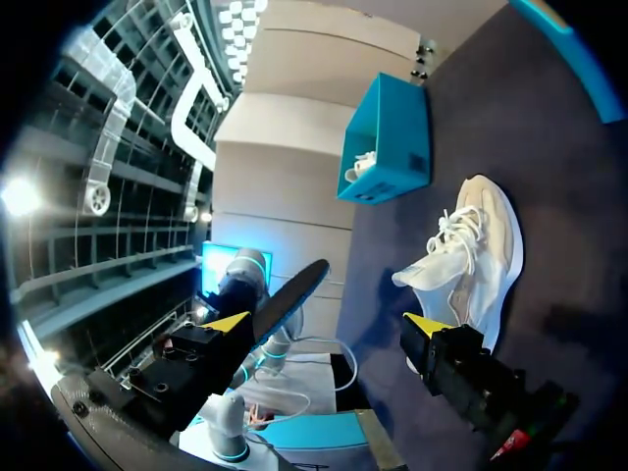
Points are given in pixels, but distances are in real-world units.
**Question:** From the spot at pixel <497, 290>, how far is the spot at pixel <427, 222>?
**Answer:** 0.26 m

**Question:** Measure how far the spot at pixel <230, 204> and the spot at pixel <163, 293> are from each other.
**Answer:** 5.37 m

**Question:** Depth estimate for the spot at pixel <230, 204>, please.
**Answer:** 1.82 m

**Question:** Range to the spot at pixel <497, 290>?
**Answer:** 0.18 m

**Question:** How much further from the camera does the spot at pixel <163, 293> appear to be than the spot at pixel <427, 222>?
**Answer:** 4.29 m

